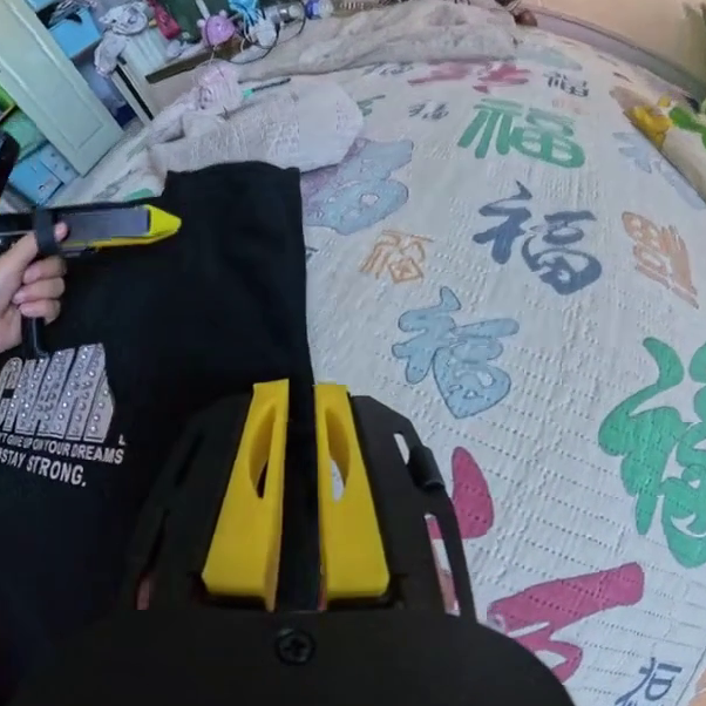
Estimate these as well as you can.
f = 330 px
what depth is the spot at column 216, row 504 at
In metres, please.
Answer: 0.066
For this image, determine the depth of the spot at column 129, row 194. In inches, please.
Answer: 14.6
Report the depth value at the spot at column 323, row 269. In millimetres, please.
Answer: 233
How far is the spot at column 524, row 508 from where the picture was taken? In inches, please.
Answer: 5.5
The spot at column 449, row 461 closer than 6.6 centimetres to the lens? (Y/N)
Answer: N
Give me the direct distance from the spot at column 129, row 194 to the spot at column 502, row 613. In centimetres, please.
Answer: 57.7
